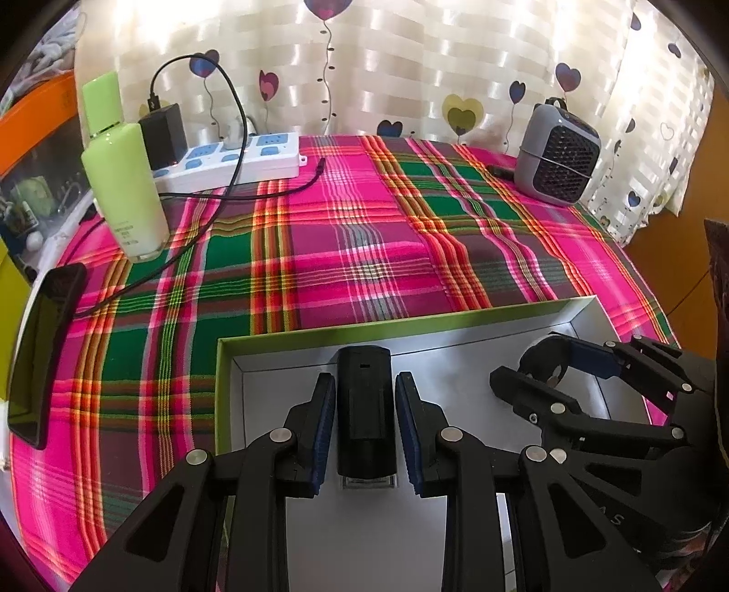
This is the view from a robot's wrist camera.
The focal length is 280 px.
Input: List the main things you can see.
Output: Plaid cloth, open box, black block, green bottle, power strip, phone, grey speaker-like device, curtain, gripper, cables
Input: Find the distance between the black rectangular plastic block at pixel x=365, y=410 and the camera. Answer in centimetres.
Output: 11.0
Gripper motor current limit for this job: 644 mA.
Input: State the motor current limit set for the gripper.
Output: 644 mA
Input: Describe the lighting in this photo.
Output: Bright light comes through the pale curtain at the back, leaving the dark gripper in the foreground with little visible detail.
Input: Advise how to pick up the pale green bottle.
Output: Grip its body gently, keeping it upright.
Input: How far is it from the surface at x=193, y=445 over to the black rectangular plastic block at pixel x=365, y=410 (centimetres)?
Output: 9.0
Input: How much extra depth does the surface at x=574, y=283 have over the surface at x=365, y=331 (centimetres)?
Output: 8.7
